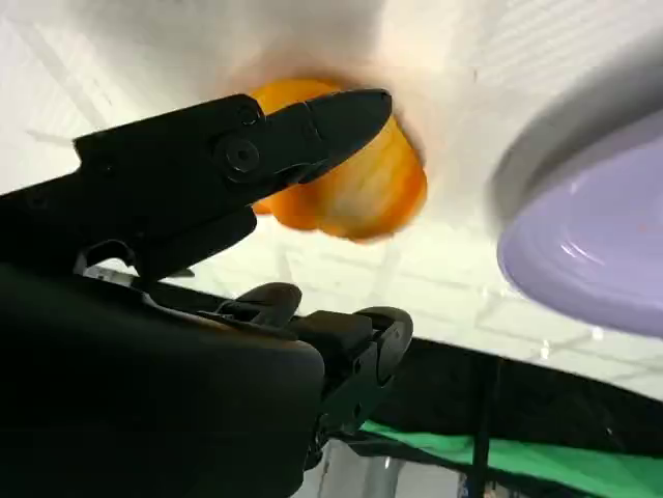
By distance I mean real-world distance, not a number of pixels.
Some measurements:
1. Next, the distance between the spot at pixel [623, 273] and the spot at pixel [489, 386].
58.4 cm.
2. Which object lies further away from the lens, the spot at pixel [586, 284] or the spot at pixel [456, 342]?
The spot at pixel [456, 342].
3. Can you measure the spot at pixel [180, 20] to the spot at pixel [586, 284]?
23.7 cm.
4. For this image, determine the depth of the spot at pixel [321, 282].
37.6 cm.
